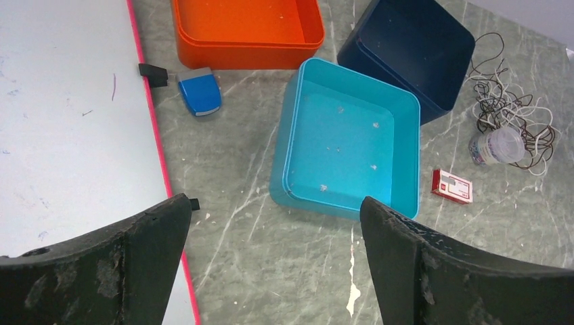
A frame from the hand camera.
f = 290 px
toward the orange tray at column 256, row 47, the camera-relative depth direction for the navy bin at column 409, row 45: closer
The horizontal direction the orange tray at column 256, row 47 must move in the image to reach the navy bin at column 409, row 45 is right.
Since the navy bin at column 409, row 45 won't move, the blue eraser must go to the right in the image to meet it.
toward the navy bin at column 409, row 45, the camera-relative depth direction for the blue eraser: farther
